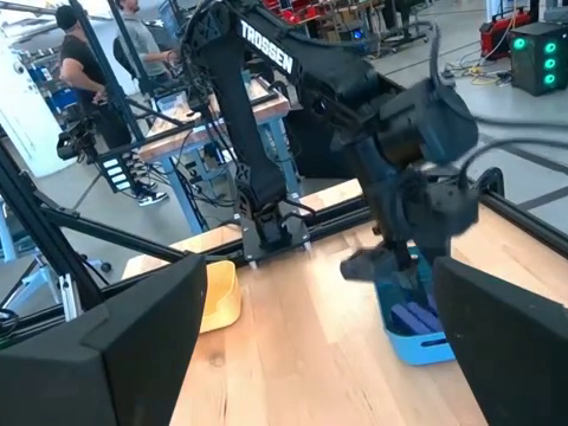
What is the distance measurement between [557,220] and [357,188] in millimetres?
1495

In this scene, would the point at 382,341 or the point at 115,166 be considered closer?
the point at 382,341

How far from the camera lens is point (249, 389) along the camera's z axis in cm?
47.7

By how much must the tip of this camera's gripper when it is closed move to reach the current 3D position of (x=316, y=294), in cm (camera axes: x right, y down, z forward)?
(4.0, 10.7, 48.3)

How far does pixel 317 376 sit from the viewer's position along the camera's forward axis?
464 millimetres

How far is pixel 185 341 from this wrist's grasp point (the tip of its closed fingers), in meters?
0.041

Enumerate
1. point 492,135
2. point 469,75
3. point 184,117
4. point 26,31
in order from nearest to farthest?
point 184,117 < point 492,135 < point 469,75 < point 26,31

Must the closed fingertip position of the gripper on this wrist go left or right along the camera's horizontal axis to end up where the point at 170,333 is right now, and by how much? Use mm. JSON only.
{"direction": "left", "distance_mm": 35}

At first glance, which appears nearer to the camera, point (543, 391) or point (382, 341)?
point (543, 391)

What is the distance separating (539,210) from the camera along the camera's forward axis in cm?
189.7

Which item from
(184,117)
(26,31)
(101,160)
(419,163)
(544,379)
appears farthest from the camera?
(26,31)

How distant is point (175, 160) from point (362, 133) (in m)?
1.663

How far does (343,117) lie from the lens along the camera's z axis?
38.0 centimetres

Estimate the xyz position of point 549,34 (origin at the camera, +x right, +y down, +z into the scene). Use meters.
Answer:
(2.107, -1.412, 2.984)

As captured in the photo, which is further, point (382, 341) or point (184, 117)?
point (184, 117)

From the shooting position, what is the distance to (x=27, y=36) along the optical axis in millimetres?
4451

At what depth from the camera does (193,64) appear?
546 mm

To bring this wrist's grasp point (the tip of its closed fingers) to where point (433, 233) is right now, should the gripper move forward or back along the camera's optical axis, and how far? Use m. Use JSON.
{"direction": "forward", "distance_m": 0.277}

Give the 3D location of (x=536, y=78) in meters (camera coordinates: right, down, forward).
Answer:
(2.101, -1.117, 3.136)

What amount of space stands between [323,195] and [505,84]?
356.8 centimetres

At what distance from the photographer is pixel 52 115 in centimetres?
478.4

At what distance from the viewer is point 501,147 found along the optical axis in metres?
2.556

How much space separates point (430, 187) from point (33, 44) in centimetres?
564.5

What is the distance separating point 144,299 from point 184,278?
0.014 meters

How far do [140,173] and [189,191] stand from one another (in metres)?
0.263

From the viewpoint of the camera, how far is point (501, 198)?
0.634 metres

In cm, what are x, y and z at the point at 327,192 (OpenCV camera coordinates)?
(9.7, -4.7, 86.1)
